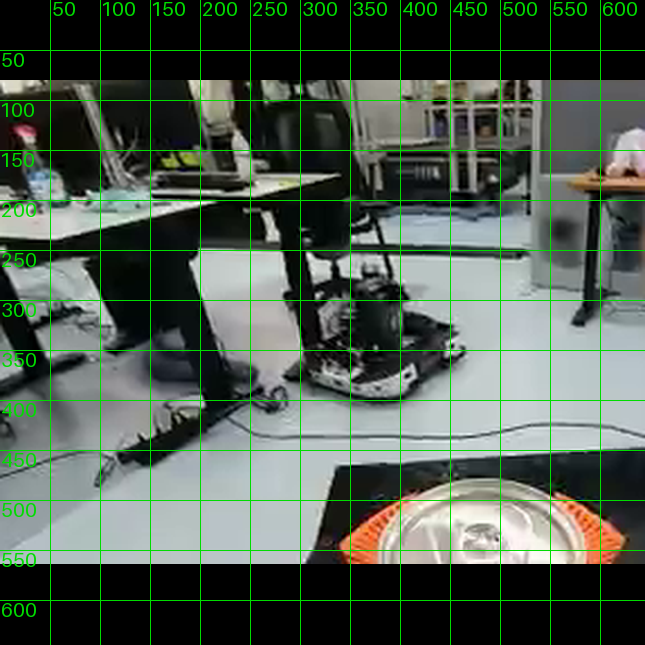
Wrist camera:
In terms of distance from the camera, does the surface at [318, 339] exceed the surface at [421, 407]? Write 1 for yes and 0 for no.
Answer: 1
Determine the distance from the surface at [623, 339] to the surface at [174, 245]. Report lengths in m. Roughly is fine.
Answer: 2.0 meters
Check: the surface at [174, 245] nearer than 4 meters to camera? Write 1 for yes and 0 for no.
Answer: 1
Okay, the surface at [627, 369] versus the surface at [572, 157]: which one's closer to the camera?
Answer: the surface at [627, 369]
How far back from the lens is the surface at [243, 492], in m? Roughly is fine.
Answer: 1.8 meters
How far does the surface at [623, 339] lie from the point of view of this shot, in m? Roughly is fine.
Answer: 2.4 meters
